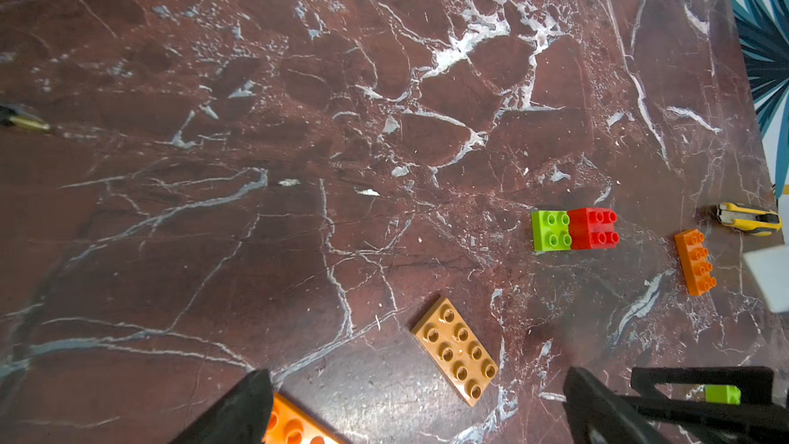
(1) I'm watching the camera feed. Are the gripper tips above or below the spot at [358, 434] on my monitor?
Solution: above
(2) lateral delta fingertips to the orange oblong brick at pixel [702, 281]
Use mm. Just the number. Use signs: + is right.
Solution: 318
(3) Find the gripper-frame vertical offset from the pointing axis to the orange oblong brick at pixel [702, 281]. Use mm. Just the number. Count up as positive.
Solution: -130
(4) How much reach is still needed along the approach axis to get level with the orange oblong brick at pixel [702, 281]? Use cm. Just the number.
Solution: 20.3
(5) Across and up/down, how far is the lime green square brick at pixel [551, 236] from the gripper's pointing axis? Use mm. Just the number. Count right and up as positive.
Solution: (111, -42)
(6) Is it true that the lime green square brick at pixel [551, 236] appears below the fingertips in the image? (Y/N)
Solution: N
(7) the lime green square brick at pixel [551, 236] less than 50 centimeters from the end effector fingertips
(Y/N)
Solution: Y
